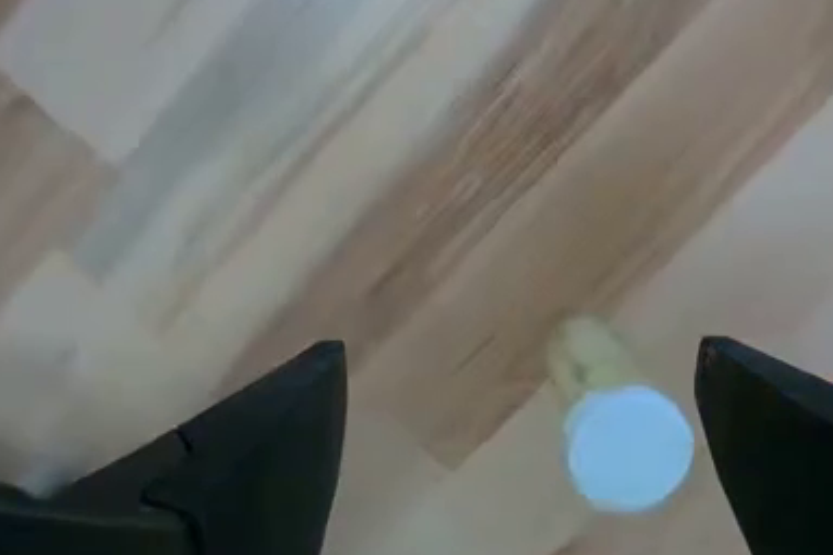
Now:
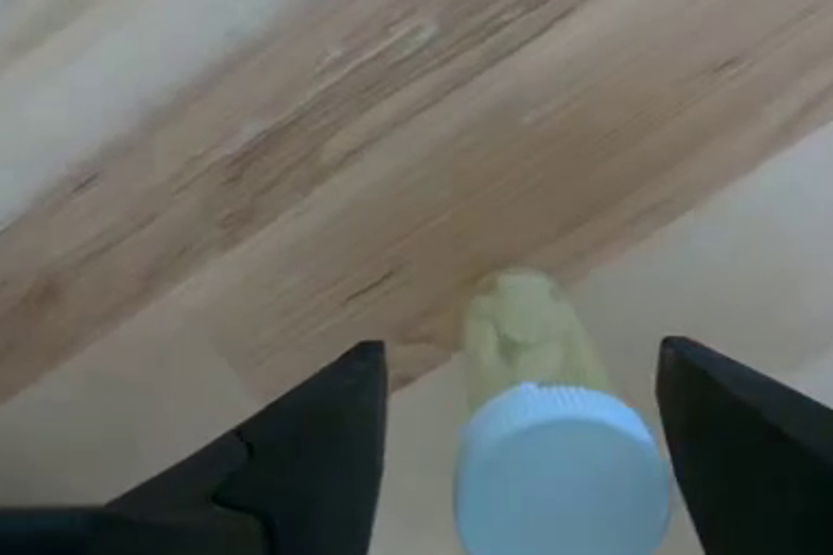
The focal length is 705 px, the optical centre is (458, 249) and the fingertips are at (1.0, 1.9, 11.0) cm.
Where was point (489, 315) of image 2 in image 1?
[562, 350]
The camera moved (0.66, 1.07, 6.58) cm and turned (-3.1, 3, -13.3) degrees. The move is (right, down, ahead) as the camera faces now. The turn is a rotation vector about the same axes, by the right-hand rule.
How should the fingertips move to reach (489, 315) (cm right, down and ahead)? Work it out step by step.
Match in image 1: (562, 350)
Lens distortion: small
Without the rotation = (562, 350) rotated by (3.1, -3, 13.3) degrees = (503, 328)
Shift in x = 503 − 489 = 14 px
Pixels from centre = 503 − 458 = 45 px
Depth = (focal length × move right − pixels from centre × move ahead) ÷ shift = (705 × 0.66 − 45 × 6.58) ÷ 14 = (465.3 − 296.1) ÷ 14 = 169.2 ÷ 14 = 12.1 cm
Right of the camera = (x − centre x) × depth ÷ focal length = (489 − 458) × 12.1 ÷ 705 = 0.5 cm
Down from the camera = (y − centre y) × depth ÷ focal length = (315 − 249) × 12.1 ÷ 705 = 1.1 cm
Offset = (right, down, depth) − fingertips = (0.5, 1.1, 12.1) − (1.0, 1.9, 11.0) = (-0.5, -0.8, 1.1) cm
Between the fingers? maybe
